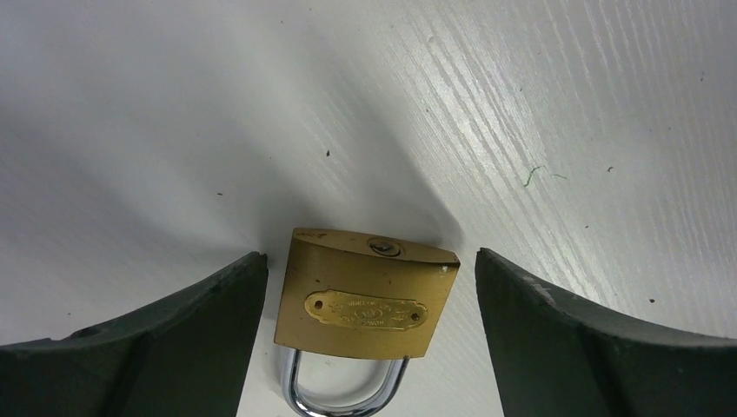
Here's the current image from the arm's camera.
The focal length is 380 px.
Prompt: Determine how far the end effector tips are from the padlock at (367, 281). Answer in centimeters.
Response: Measured at the fingertips, my distance to the padlock at (367, 281) is 1.6 cm.

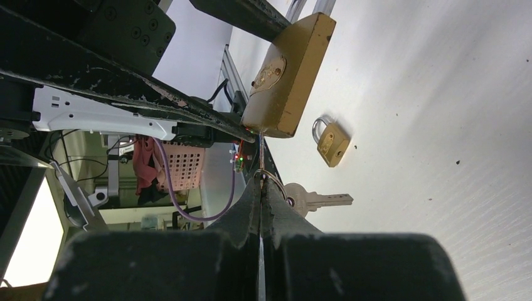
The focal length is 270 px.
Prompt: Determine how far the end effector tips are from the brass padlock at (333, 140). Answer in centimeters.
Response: Measured at the fingertips, my distance to the brass padlock at (333, 140) is 15.1 cm.

